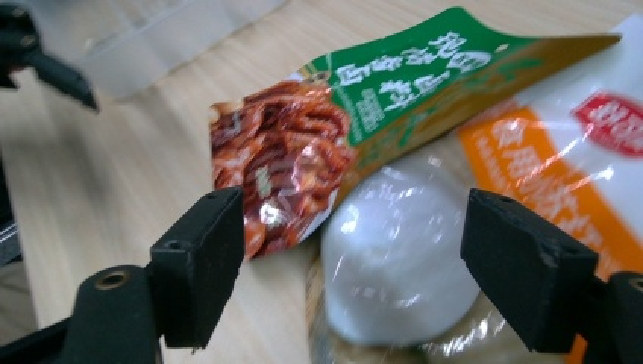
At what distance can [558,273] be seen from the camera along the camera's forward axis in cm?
6.3

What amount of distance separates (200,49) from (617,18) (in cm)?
34.9

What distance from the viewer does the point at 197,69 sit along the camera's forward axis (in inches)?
12.42

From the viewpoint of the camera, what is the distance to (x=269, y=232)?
0.601ft

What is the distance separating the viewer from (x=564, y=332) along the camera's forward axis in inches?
2.61

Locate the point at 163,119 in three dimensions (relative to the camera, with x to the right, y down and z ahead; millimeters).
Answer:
(-137, -56, 286)

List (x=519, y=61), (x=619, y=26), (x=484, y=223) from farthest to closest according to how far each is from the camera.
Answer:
(x=519, y=61) → (x=619, y=26) → (x=484, y=223)

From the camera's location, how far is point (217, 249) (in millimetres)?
78

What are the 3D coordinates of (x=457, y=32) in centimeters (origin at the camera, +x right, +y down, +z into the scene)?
(10.5, -11.6, 25.1)

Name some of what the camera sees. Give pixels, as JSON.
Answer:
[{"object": "clear crinkly wrapper", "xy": [398, 257]}]

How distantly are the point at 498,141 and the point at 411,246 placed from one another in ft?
0.215

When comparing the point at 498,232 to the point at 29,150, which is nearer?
the point at 498,232

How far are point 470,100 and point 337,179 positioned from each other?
84 millimetres

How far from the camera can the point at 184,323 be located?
67 mm

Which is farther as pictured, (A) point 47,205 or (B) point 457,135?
(A) point 47,205

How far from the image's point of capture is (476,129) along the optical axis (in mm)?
161

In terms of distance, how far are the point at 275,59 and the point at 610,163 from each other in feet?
0.839

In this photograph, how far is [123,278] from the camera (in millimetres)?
64
